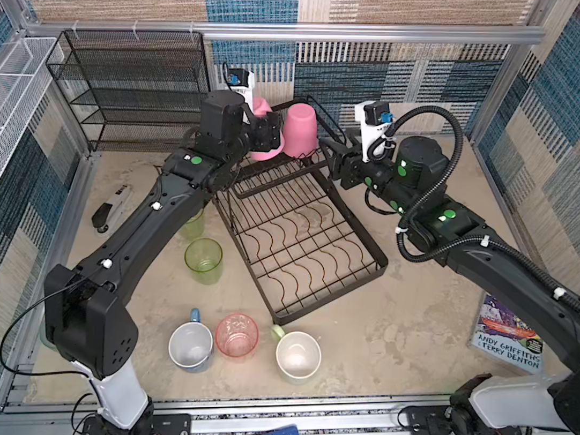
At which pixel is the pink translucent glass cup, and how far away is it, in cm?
(237, 334), 86.2 cm
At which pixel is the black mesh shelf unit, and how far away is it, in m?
(89, 66), 1.049 m
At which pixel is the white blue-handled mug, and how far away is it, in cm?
(190, 343), 82.9 cm
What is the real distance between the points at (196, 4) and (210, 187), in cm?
54.8
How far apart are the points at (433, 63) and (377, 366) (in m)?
0.771
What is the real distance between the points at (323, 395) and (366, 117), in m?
0.561
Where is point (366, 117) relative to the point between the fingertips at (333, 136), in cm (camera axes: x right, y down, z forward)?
3.1, -1.8, -11.4
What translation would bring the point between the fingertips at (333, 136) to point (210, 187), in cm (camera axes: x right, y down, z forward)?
-20.3, 9.0, -15.5
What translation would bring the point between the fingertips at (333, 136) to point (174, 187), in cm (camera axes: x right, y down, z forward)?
-24.9, 9.0, -18.7
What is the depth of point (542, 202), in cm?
98.7
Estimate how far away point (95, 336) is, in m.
0.453
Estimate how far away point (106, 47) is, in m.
1.015
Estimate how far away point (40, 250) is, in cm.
102.7
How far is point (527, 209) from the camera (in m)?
1.036
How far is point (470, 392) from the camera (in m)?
0.653
